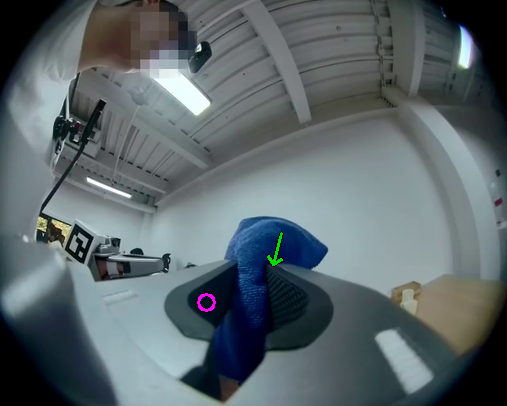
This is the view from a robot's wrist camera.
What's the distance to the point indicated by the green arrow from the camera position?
76 mm
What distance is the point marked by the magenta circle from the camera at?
48 mm
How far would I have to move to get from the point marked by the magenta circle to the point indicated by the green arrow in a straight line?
48 mm
